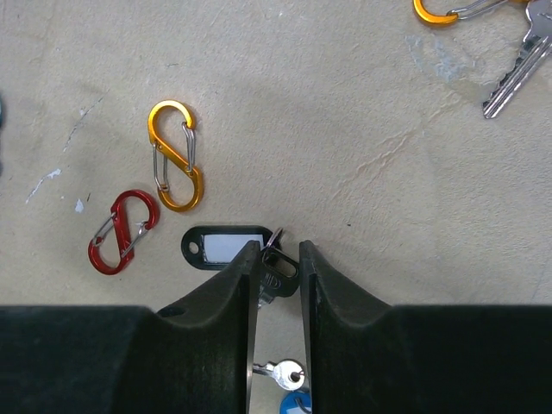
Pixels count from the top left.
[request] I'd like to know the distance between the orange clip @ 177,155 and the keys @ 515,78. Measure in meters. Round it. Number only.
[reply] 0.14
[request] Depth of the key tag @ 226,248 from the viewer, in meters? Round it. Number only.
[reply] 0.16
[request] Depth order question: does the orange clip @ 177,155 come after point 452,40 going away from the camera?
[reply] Yes
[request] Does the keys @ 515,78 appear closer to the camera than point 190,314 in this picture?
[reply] No
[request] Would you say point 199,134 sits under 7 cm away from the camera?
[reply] No
